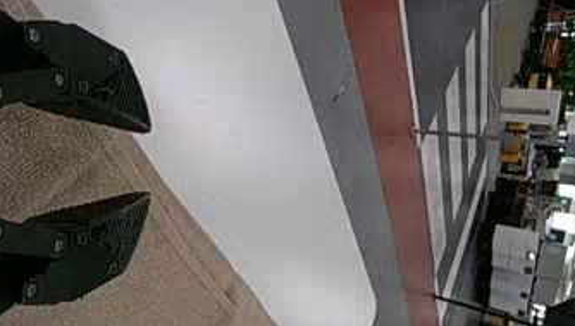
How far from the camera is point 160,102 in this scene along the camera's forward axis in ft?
0.88

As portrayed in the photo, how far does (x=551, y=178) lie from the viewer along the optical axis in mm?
8464

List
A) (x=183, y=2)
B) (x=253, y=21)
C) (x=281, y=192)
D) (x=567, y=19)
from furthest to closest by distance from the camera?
(x=567, y=19) > (x=281, y=192) > (x=253, y=21) > (x=183, y=2)

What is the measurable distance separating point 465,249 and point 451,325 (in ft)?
4.30

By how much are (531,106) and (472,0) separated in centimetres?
269.6

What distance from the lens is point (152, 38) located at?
0.841 feet

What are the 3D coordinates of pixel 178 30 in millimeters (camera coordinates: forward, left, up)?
(272, 81, 98)

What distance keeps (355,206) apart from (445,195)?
2.68 metres

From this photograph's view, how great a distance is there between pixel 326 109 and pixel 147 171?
1.84 metres

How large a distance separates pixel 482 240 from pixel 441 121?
174.24 inches

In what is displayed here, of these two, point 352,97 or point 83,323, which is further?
point 352,97

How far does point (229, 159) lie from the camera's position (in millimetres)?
332

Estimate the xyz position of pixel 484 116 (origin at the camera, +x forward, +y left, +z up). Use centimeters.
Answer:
(634.3, -331.8, 78.6)

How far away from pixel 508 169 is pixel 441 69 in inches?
209.83

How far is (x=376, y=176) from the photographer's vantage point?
2.79m

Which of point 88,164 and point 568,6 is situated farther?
point 568,6

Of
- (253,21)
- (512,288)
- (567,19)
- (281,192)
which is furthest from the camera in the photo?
(567,19)

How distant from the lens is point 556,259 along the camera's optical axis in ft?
24.89

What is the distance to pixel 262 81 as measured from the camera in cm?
35.3

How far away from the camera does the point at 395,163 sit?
308.2 cm

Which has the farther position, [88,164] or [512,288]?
[512,288]

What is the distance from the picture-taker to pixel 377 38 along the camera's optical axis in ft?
8.18

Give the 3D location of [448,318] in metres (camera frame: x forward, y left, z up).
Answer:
(5.488, -2.351, -2.267)
